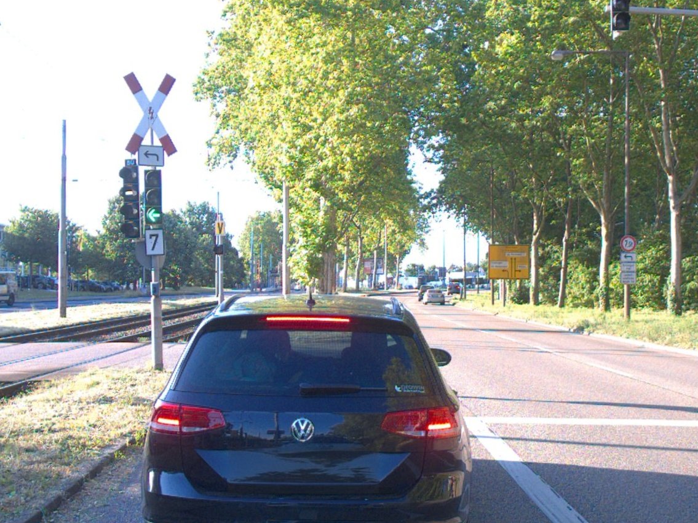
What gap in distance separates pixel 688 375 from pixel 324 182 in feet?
82.6

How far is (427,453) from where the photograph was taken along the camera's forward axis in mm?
4721

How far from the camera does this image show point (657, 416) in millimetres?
12149

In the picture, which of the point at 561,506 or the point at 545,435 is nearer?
the point at 561,506

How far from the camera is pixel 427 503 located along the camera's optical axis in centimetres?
467

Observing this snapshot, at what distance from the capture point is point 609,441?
1006 centimetres

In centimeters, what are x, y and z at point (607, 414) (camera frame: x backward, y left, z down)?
(-1218, -319, 180)

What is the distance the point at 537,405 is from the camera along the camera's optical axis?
1307cm

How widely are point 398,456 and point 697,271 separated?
50.8m

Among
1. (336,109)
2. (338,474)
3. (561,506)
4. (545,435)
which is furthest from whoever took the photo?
(336,109)

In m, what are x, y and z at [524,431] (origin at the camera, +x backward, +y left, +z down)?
(-10.68, -1.89, 1.75)

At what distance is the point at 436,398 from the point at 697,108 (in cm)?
5888

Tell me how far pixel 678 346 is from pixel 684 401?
13822 millimetres

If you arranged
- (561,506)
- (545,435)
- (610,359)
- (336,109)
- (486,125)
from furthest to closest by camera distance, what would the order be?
(486,125), (336,109), (610,359), (545,435), (561,506)

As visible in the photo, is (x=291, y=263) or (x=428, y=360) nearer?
(x=428, y=360)

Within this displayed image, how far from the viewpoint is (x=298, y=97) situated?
37.0 meters

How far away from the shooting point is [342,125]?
112 ft

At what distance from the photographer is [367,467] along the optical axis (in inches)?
185

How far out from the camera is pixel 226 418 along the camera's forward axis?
4736 mm

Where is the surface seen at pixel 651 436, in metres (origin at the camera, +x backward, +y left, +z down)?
(-10.53, -3.22, 1.78)

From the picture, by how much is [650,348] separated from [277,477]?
24096mm

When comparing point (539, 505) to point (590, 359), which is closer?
point (539, 505)

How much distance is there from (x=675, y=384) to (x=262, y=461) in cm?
1312
